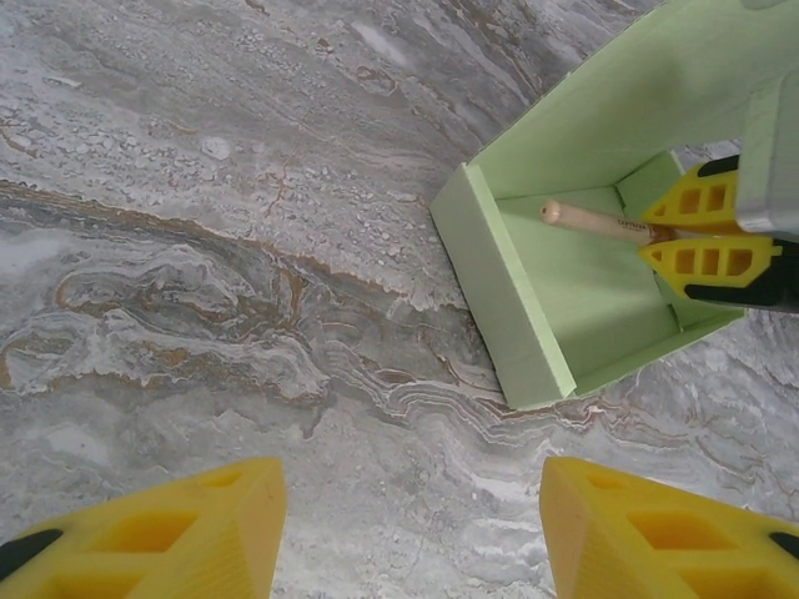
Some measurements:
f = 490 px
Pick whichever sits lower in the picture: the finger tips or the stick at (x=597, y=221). the finger tips
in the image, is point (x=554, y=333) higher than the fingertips yes
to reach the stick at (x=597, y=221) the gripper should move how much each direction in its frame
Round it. right 8 centimetres / up 1 centimetre / forward 14 centimetres
